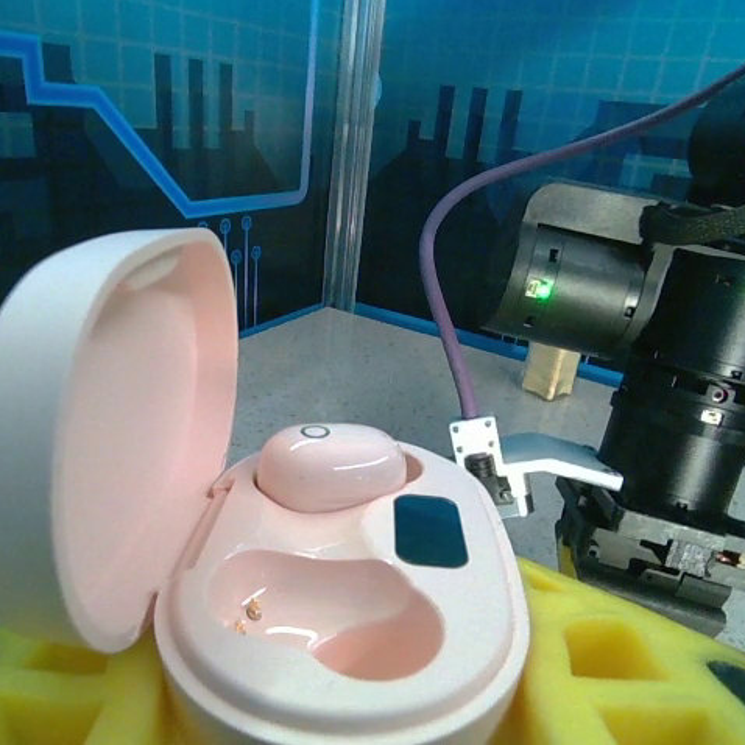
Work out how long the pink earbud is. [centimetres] 2.1
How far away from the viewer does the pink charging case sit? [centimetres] 6.6
